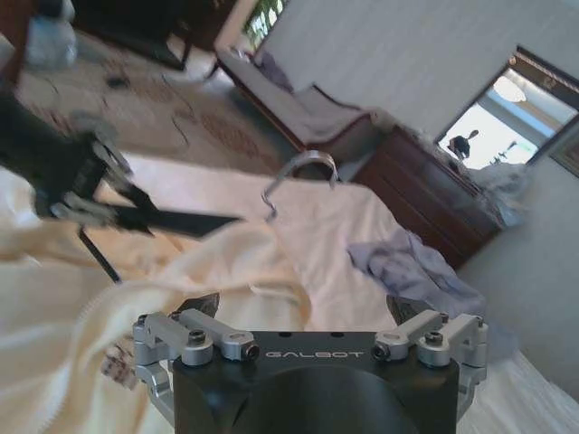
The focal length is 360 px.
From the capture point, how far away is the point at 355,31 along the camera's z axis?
3.442 m

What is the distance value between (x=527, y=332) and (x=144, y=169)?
123.94 inches

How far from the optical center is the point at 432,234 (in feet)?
8.850

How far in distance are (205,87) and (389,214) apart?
262.7 cm

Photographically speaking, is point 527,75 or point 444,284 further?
point 527,75

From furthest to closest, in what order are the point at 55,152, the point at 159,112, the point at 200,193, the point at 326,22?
the point at 326,22 > the point at 159,112 > the point at 200,193 > the point at 55,152

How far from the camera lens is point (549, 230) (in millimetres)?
2654

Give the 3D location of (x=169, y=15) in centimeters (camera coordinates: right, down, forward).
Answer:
(-98.9, -175.4, 302.9)

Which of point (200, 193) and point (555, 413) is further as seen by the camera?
point (555, 413)

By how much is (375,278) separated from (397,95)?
9.104 ft

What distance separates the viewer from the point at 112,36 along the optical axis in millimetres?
2715

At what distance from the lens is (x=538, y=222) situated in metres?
2.688

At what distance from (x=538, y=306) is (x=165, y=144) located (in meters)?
2.945

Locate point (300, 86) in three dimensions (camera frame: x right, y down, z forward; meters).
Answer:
(0.171, -1.429, 3.799)

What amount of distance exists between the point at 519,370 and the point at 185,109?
99.83 inches

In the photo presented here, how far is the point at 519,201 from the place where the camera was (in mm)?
2682

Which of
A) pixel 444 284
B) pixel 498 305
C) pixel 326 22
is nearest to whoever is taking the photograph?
pixel 444 284

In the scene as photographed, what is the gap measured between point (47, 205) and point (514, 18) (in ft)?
11.474

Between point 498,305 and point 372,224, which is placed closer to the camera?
point 372,224

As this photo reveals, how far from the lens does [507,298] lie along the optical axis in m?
2.818

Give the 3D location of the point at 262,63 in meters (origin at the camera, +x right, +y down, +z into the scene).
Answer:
(-0.229, -1.630, 3.700)

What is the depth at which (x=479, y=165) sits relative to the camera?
272.3 cm

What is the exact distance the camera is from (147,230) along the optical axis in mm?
378
